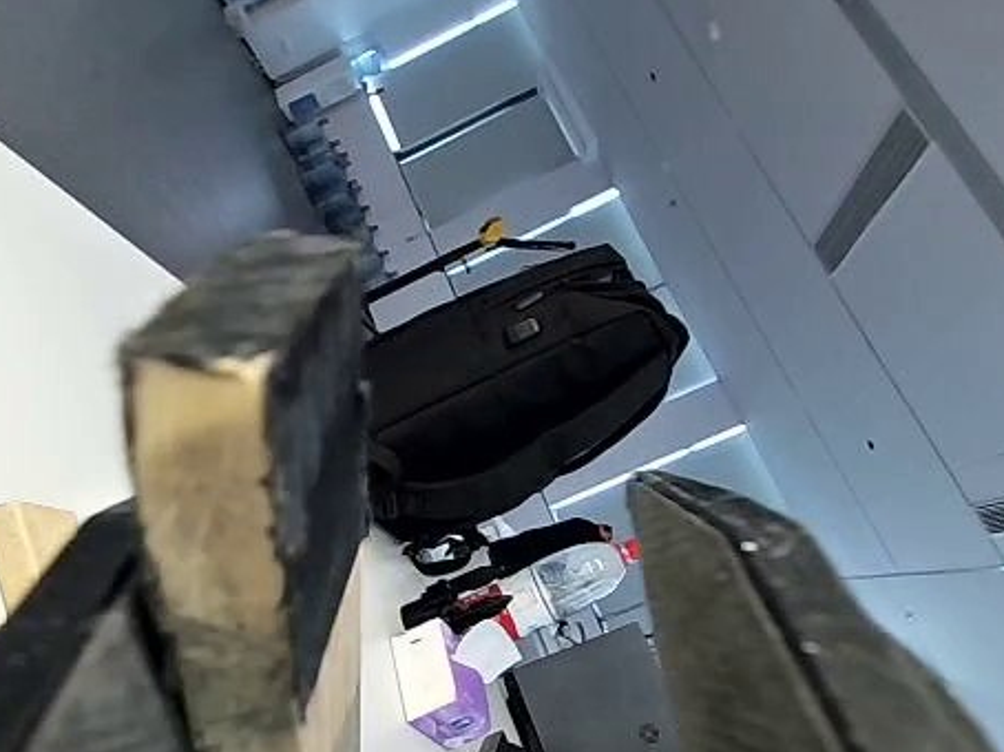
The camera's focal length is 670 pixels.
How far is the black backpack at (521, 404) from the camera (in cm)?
83.2
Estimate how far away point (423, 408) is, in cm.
77.9
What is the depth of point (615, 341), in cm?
78.3
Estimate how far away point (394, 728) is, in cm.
67.1
